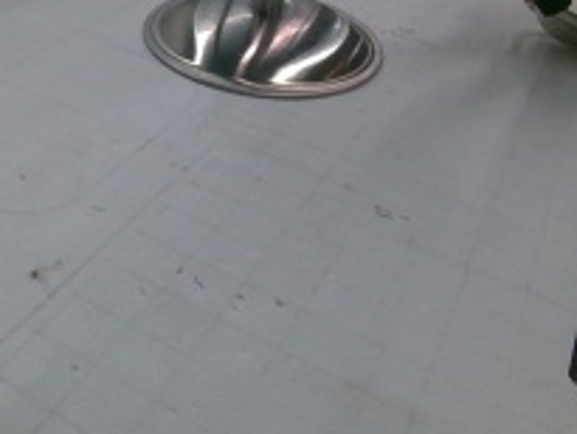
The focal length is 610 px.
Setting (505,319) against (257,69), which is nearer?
(505,319)

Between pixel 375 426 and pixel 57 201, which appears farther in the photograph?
pixel 57 201

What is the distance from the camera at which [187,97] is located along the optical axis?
0.329 m

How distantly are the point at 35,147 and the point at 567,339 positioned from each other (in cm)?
23.5

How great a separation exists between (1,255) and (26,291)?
0.87 inches

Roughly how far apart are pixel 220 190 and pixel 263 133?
0.055m

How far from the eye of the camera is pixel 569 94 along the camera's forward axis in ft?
1.340

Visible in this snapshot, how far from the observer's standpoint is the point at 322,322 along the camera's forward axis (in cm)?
22.0

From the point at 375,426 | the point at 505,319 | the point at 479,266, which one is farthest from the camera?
the point at 479,266

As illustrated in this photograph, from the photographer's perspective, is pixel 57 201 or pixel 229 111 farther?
pixel 229 111

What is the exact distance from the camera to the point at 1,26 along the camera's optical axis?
0.362 meters

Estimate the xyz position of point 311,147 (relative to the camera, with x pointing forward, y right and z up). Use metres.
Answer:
(0.311, 0.010, 0.035)

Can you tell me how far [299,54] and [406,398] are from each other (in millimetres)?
229

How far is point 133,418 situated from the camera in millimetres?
177

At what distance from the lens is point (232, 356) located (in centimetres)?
20.2

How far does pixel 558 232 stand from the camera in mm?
288

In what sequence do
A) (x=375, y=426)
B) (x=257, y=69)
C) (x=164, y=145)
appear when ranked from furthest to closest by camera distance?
(x=257, y=69)
(x=164, y=145)
(x=375, y=426)

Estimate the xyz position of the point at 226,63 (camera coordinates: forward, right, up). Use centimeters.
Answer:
(35.0, -3.6, 8.8)

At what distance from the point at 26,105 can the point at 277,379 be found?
0.647 feet

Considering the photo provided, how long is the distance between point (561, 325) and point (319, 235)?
0.319 feet

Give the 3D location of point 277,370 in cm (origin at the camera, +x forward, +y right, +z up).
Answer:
(20.0, -0.4, -5.0)

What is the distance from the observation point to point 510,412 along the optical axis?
0.673 ft

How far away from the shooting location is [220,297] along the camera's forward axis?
221 millimetres
